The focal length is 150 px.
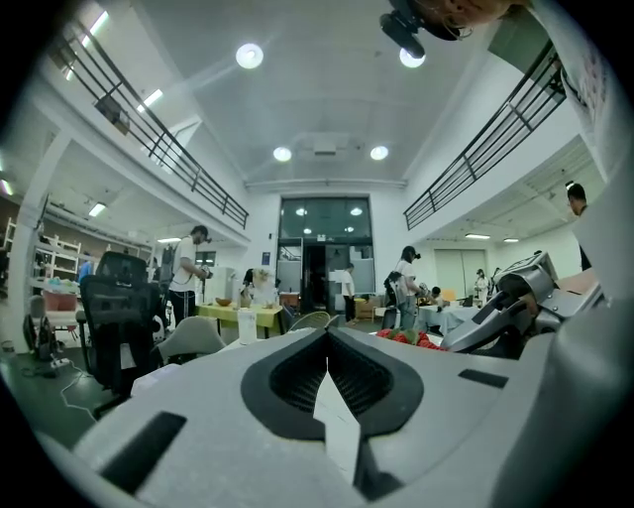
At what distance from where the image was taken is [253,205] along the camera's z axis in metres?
5.66

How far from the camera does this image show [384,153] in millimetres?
4195

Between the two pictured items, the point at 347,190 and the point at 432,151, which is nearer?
the point at 432,151

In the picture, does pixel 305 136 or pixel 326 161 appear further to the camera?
pixel 326 161

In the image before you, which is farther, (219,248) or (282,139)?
(219,248)

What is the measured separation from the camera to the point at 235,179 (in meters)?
4.63

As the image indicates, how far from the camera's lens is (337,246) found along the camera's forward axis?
5676 millimetres

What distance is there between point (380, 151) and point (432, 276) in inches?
193.06

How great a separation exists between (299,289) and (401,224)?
181.35 inches

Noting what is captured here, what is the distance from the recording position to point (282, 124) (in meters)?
3.41

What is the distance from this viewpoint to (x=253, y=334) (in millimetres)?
624

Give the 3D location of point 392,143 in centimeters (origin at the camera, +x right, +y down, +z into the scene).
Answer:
(224.1, -356.8, 392.7)

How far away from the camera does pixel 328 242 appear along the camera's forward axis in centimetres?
565.1

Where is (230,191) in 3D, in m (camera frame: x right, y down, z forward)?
(-3.132, -2.106, 4.392)

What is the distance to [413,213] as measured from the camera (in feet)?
16.33

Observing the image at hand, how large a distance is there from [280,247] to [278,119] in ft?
13.87

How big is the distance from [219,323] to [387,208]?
633.0 centimetres
